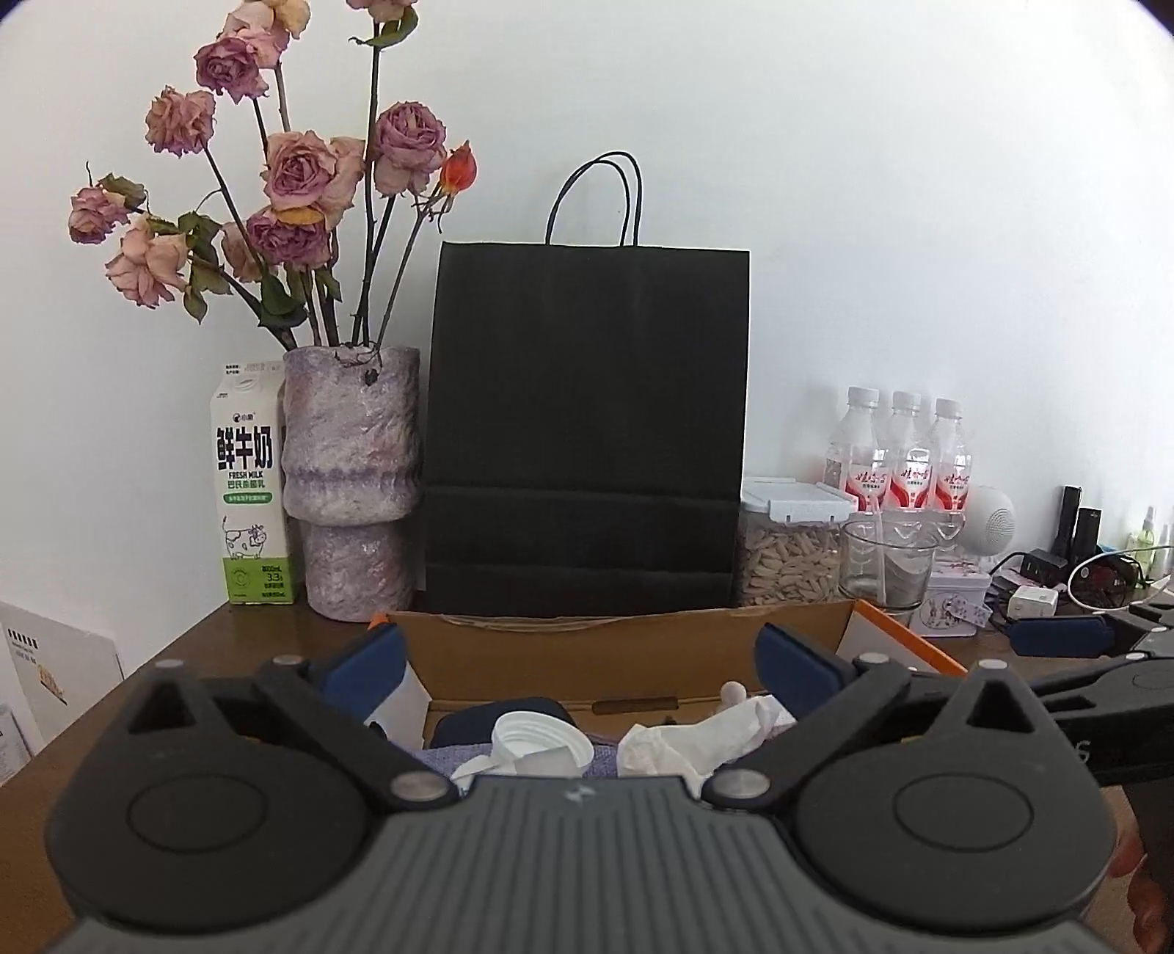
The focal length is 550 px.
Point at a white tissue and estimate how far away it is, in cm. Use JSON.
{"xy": [690, 753], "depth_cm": 20.0}
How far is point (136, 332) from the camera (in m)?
0.503
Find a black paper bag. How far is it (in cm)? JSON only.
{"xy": [588, 389], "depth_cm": 42.4}
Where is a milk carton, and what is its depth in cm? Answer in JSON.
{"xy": [246, 402], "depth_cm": 43.2}
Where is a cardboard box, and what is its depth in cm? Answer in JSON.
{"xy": [617, 674], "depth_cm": 34.4}
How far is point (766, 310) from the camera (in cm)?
51.9
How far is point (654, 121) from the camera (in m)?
0.477
